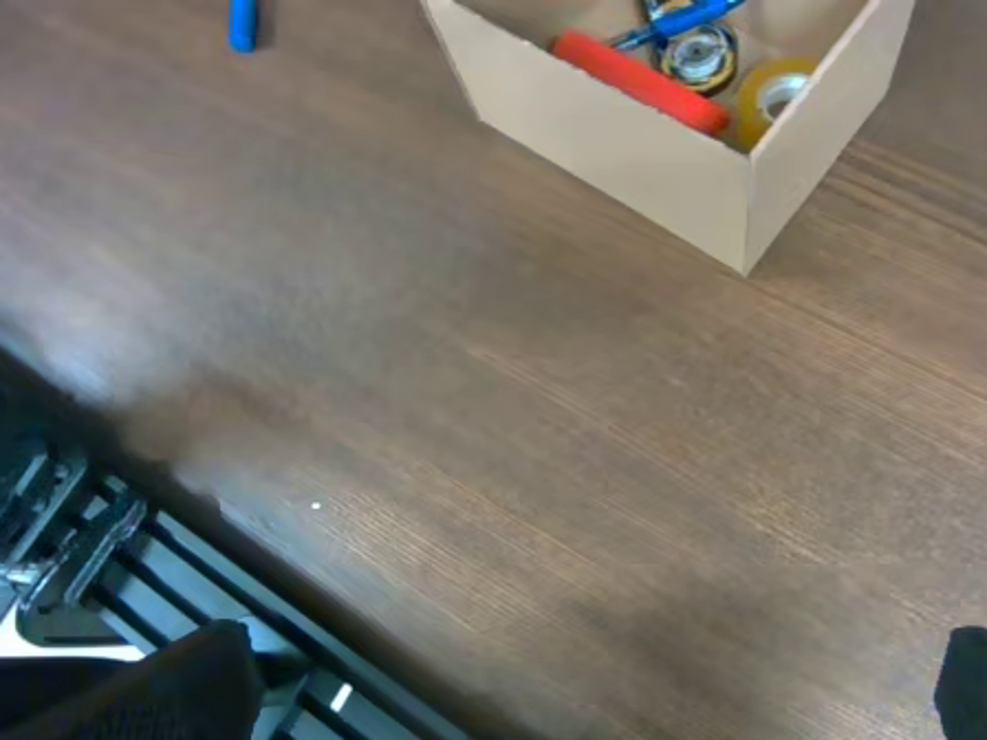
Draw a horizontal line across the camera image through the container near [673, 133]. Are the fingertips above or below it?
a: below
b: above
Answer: a
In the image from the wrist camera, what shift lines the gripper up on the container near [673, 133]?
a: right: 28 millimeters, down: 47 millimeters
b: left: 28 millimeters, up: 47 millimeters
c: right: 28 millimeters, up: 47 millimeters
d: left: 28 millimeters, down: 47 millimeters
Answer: c
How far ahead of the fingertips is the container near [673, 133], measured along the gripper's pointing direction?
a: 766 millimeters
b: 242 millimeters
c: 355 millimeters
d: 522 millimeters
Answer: b
